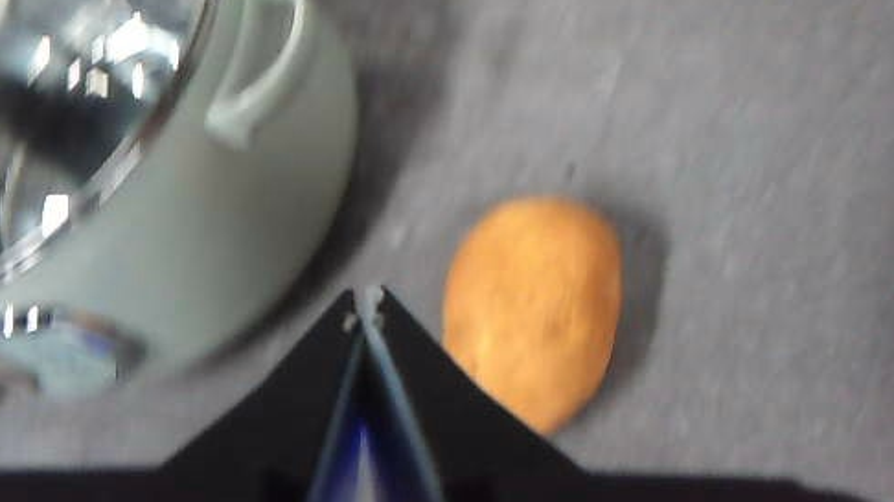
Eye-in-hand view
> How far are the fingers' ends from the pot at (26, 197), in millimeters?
391 mm in a straight line.
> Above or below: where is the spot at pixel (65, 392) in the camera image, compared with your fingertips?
In the camera image, the spot at pixel (65, 392) is below the fingertips.
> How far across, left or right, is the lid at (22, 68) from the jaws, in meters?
Should be 0.188 m to the left.
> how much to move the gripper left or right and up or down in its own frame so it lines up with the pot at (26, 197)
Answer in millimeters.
You'd move 192 mm to the left and 124 mm down.
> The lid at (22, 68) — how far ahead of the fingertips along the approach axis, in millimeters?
The lid at (22, 68) is 327 mm ahead.
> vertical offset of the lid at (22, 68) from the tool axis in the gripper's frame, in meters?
Move 0.051 m down.
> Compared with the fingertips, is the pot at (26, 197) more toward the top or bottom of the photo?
The pot at (26, 197) is closer to the top edge than the fingertips.
